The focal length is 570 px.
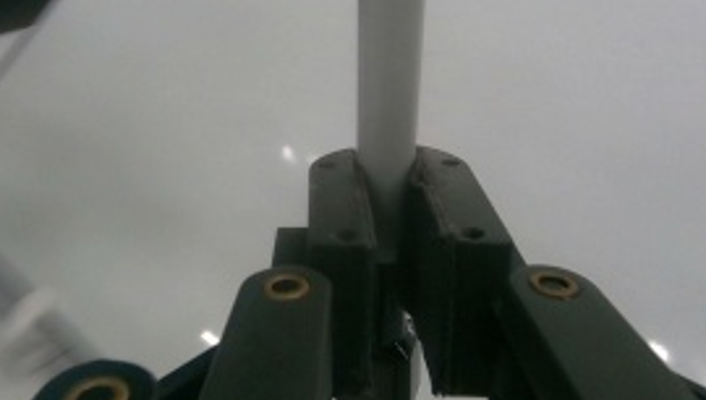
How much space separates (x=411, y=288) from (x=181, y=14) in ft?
0.762

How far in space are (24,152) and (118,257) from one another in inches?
3.40

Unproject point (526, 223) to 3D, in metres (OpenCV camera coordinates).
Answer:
(0.060, 0.008, 0.201)

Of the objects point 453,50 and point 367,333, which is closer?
point 367,333

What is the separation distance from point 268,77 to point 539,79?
115 millimetres

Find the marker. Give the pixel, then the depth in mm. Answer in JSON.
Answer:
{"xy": [396, 9], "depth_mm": 83}

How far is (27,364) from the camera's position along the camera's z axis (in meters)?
0.253

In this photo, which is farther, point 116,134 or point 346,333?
point 116,134

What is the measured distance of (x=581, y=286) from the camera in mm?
73

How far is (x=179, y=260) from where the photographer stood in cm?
23.0

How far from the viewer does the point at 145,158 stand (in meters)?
0.253

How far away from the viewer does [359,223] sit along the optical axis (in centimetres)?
8.4

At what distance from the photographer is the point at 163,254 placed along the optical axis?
233 millimetres

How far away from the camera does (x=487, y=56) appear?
0.224 metres

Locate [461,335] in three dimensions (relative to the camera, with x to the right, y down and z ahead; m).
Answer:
(0.015, 0.019, 0.080)

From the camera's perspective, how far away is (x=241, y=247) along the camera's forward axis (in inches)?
8.86

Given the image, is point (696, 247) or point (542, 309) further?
point (696, 247)

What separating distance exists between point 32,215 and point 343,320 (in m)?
0.230
